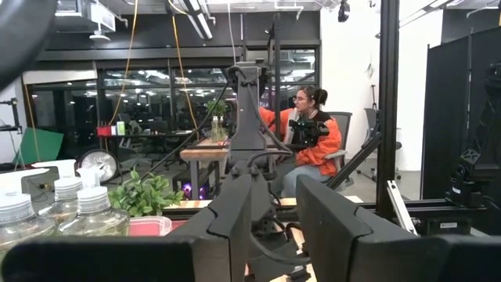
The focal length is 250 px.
**Determine the left-right offset of the bottle at (61, 211) from the fingertips.**
21.3 cm to the left

**Teleop check: in the wrist view, should I jog up or down to line up with the bottle at (61, 211), and how far?**
10.3 cm down

**Determine the axial distance between the fingertips and the bottle at (61, 211).**
12.8 cm

